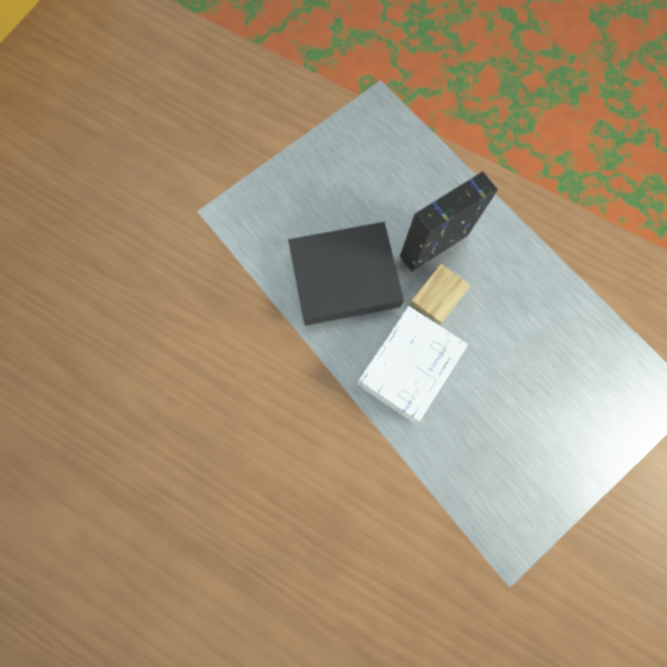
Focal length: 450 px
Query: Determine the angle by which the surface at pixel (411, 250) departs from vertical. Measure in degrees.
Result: 0 deg
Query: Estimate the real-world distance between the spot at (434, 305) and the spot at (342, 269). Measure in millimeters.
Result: 130 mm
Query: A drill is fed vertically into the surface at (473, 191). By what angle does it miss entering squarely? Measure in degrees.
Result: 0 deg
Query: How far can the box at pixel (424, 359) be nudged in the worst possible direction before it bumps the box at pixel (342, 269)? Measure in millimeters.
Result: 11 mm
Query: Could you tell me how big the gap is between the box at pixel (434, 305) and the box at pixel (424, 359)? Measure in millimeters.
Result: 14 mm
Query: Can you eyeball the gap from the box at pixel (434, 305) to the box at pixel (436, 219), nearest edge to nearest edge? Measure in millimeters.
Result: 15 mm
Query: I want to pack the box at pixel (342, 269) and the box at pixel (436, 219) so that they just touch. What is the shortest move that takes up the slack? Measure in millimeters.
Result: 15 mm
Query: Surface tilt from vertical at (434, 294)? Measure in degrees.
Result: 90 deg
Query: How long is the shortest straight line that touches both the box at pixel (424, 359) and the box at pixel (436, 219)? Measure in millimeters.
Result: 63 mm
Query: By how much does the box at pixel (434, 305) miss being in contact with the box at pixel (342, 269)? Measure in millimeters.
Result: 13 mm
